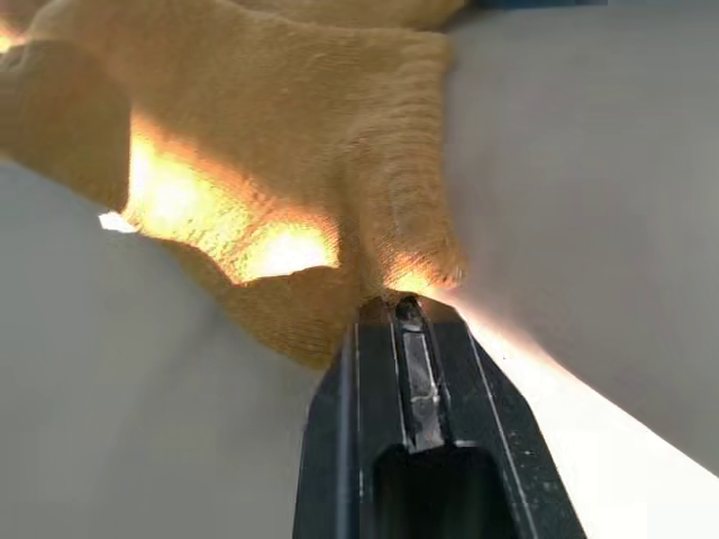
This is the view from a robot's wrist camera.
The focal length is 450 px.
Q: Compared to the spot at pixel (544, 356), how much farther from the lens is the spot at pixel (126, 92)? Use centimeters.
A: 4.2 cm.
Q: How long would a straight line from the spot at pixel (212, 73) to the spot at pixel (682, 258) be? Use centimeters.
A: 13.3 cm.
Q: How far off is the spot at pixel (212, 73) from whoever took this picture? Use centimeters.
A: 13.3 cm.
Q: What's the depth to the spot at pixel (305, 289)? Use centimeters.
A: 10.4 cm.
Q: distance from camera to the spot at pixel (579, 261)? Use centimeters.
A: 10.1 cm.
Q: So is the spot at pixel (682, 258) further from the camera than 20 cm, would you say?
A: No.
